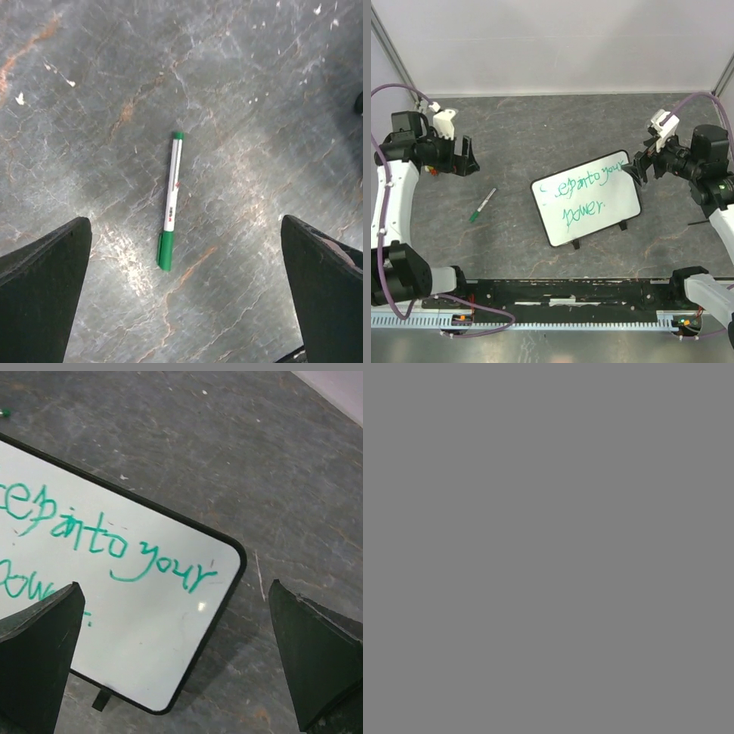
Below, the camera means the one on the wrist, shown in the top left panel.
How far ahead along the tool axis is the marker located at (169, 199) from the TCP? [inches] Approximately 4.5 inches.
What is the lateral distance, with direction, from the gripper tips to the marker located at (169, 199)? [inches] 0.6 inches left.
